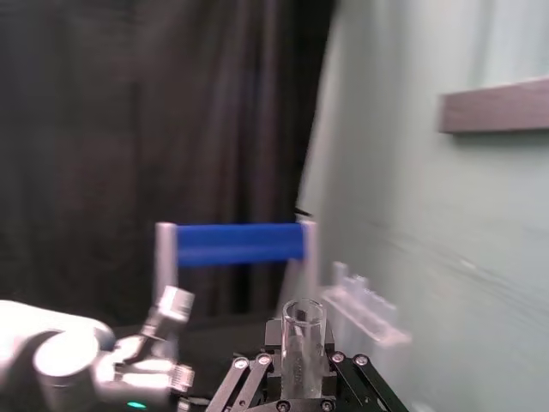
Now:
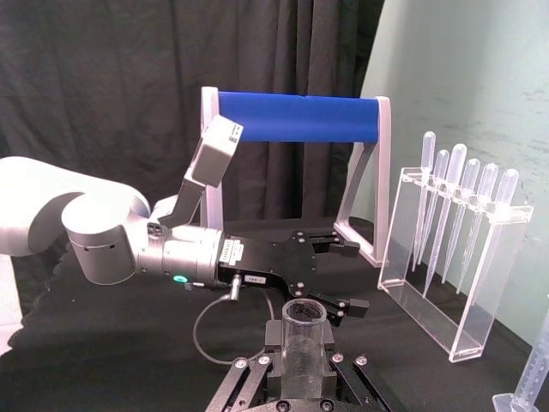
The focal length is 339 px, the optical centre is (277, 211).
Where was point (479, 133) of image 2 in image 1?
[394, 232]
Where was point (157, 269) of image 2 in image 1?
[119, 400]
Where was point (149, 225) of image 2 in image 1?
[116, 364]
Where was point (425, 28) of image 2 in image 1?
[349, 142]
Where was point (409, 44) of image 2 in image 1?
[339, 151]
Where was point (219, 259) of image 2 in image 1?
[171, 387]
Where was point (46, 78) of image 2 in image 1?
[5, 176]
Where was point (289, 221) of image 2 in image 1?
[239, 317]
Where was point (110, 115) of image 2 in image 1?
[67, 209]
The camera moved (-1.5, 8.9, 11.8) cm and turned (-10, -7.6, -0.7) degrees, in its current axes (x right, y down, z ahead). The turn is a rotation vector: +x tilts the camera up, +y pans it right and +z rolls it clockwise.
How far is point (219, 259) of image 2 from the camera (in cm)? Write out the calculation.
Same point in image 1: (171, 387)
Lens distortion: small
Without the rotation = (171, 387) rotated by (10, 7.6, 0.7) degrees = (223, 313)
Parallax in y = 313 − 259 = 54 px
Pixels from centre = 313 − 211 = 102 px
Depth = (focal length × move down − pixels from centre × move ahead) ÷ parallax = (339 × 8.9 − 102 × 11.8) ÷ 54 = (3017.1 − 1203.6) ÷ 54 = 1813.5 ÷ 54 = 33.6 cm
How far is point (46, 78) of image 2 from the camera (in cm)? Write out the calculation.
Same point in image 1: (5, 176)
Lens distortion: small
Without the rotation = (5, 176) rotated by (10, 7.6, 0.7) degrees = (66, 118)
Parallax in y = 118 − 78 = 40 px
Pixels from centre = 118 − 211 = -93 px
Depth = (focal length × move down − pixels from centre × move ahead) ÷ parallax = (339 × 8.9 − (-93) × 11.8) ÷ 40 = (3017.1 − (-1097.4)) ÷ 40 = 4114.5 ÷ 40 = 102.9 cm
